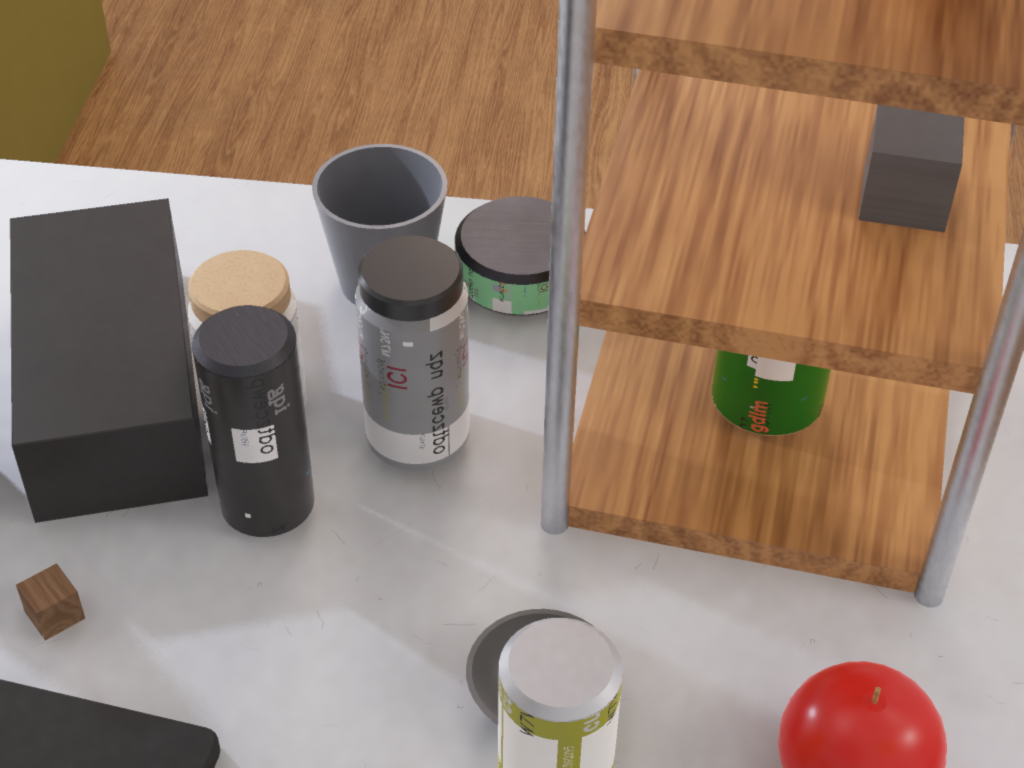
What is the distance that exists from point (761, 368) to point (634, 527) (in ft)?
0.37

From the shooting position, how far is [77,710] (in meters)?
0.83

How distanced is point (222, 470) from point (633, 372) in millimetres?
257

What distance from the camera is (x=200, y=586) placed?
898 millimetres

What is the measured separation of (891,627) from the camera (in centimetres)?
88.4

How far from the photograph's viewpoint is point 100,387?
91.2 centimetres

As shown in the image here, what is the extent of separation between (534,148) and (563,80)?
169.9 centimetres

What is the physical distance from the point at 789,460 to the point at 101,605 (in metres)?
0.39

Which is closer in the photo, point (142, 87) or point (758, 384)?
point (758, 384)

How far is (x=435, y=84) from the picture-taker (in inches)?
98.60

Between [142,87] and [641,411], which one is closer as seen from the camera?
[641,411]

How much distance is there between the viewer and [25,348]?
93.3 cm

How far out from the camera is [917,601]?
0.90m

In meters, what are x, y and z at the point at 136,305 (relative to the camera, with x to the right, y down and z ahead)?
(-0.218, -0.046, 0.959)

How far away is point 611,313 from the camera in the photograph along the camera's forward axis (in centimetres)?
80.8

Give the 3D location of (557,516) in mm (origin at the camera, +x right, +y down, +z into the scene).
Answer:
(25, 73, 915)

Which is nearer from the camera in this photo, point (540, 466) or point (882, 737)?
point (882, 737)
